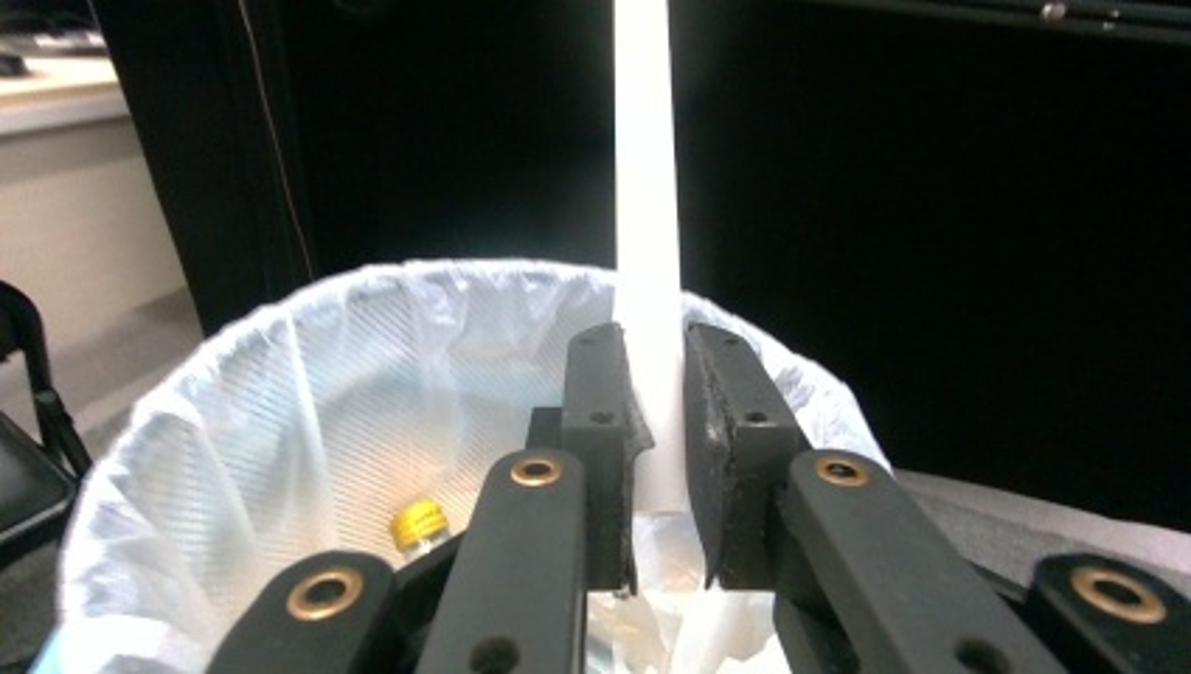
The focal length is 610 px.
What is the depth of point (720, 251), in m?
1.176
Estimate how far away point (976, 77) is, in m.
0.918
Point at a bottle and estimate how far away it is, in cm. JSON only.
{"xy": [419, 529], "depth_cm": 31.5}
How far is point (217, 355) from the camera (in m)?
0.208
